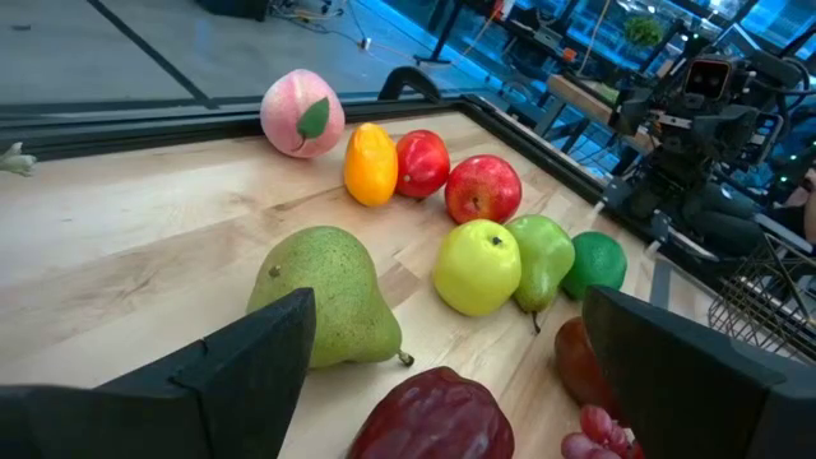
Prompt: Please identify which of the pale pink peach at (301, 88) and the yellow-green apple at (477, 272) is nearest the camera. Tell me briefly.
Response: The nearer one is the yellow-green apple.

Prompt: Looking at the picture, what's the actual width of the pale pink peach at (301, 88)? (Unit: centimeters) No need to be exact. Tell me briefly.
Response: 8 centimeters, roughly.

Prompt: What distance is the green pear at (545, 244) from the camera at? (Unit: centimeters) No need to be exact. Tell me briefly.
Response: 38 centimeters.

